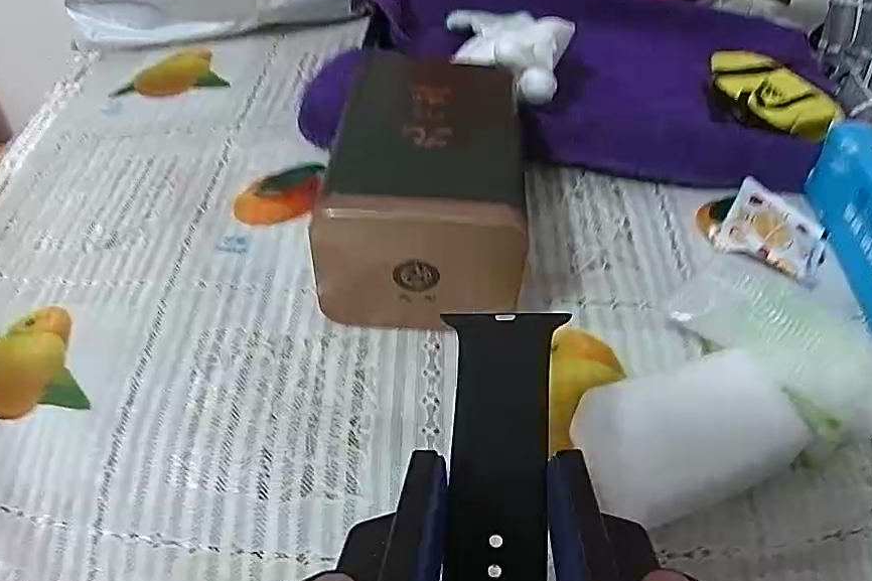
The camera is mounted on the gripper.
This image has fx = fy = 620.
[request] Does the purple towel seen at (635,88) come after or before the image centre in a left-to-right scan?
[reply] after
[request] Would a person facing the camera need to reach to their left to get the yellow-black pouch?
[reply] yes
